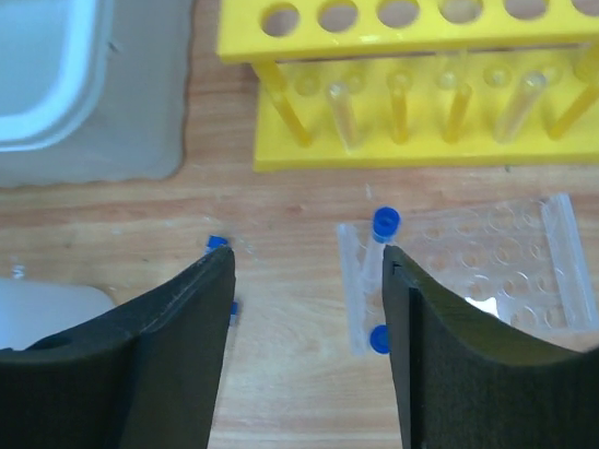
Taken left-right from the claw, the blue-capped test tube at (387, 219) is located 35 mm to the right.
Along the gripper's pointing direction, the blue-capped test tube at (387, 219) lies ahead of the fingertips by 59 mm.
